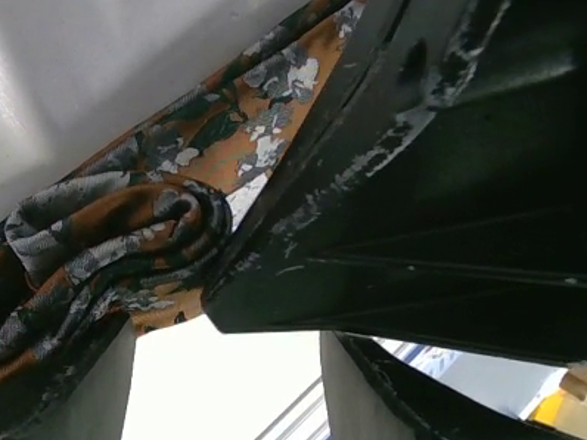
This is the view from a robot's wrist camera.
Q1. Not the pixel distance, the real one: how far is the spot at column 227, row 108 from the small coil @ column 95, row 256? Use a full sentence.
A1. The distance from the spot at column 227, row 108 to the small coil @ column 95, row 256 is 5.3 cm.

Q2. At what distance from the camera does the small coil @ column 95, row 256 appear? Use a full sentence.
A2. The small coil @ column 95, row 256 appears at a camera distance of 11.3 cm.

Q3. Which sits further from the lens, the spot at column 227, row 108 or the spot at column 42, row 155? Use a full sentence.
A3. Comparing how far the spot at column 42, row 155 and the spot at column 227, row 108 are from the camera, the farther is the spot at column 227, row 108.

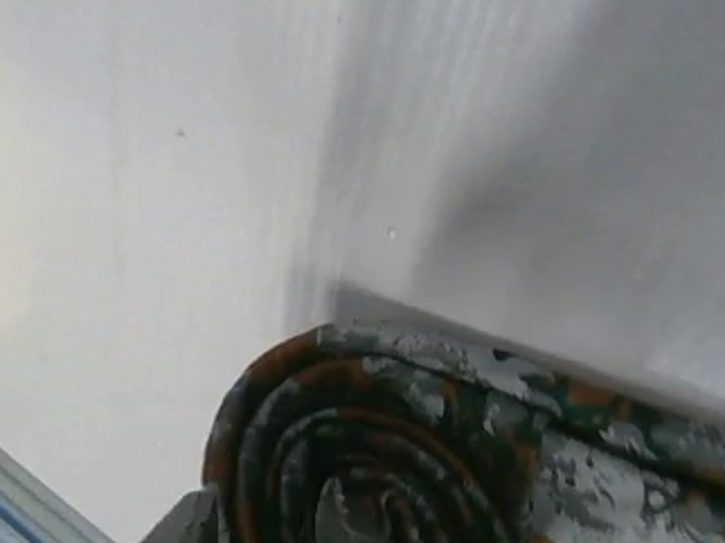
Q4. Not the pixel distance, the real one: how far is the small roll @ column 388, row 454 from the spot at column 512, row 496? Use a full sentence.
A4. The distance from the small roll @ column 388, row 454 to the spot at column 512, row 496 is 2.6 cm.

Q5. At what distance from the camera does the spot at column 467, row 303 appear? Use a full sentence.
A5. The spot at column 467, row 303 appears at a camera distance of 18.1 cm.

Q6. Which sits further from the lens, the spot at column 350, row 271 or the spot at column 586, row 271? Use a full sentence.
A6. Comparing how far the spot at column 586, row 271 and the spot at column 350, row 271 are from the camera, the farther is the spot at column 350, row 271.

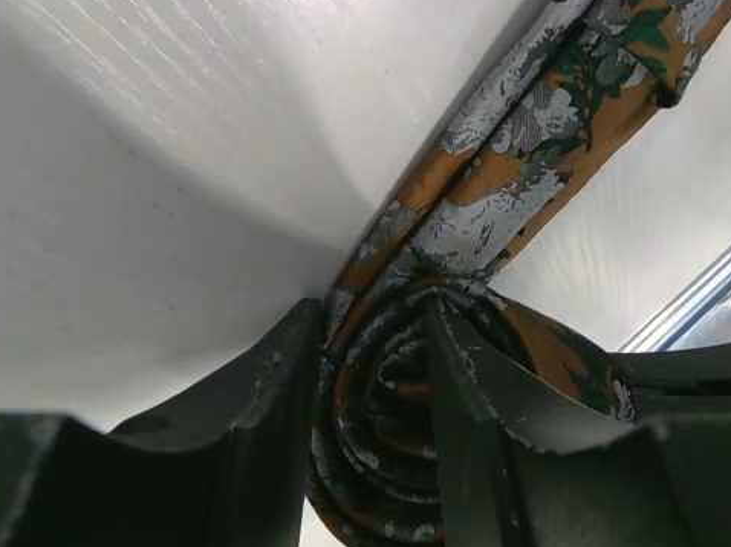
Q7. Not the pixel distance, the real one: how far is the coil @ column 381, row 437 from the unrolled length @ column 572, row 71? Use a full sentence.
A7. The distance from the coil @ column 381, row 437 to the unrolled length @ column 572, row 71 is 10.1 cm.

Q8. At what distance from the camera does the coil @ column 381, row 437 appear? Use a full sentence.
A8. The coil @ column 381, row 437 appears at a camera distance of 15.4 cm.

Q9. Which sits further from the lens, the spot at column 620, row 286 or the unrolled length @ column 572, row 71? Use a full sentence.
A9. Comparing how far the unrolled length @ column 572, row 71 and the spot at column 620, row 286 are from the camera, the farther is the spot at column 620, row 286.

